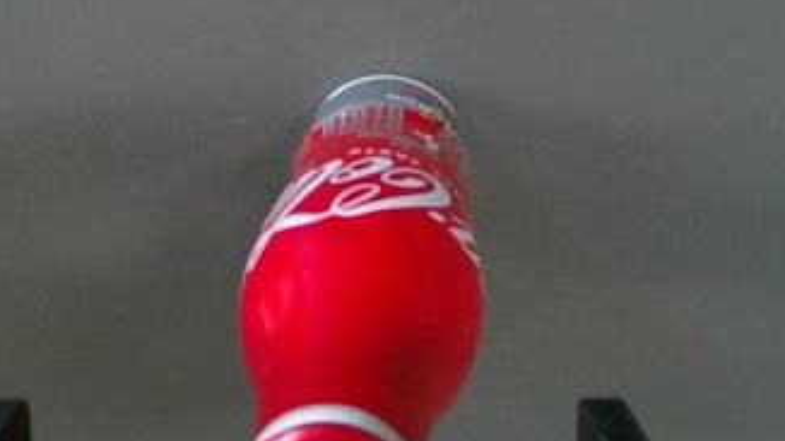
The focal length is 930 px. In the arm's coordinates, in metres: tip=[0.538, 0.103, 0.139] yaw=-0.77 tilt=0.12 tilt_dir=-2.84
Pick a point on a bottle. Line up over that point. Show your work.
Bottle: pixel (359, 290)
Spot straight below the gripper: (294, 416)
Gap right in the image ≈ 0.012 m
Gap up in the image ≈ 0.020 m
Image right, in the arm's axes = (cos(yaw), sin(yaw)) = (cos(-0.77), sin(-0.77)) = (0.718, -0.696)
Image up, in the arm's axes = (-sin(yaw), cos(yaw)) = (0.696, 0.718)
Move = gap right × image right + gap up × image up = 0.012 × (0.718, -0.696) + 0.020 × (0.696, 0.718) = (0.023, 0.006) m
Target = tip + move = (0.538, 0.103) + (0.023, 0.006) = (0.561, 0.109) m
Length of the move = √(0.023² + 0.006²) = 0.024 m
Lined up to begin with (within 0.02 m)? 0.024 ≥ 0.02, so no
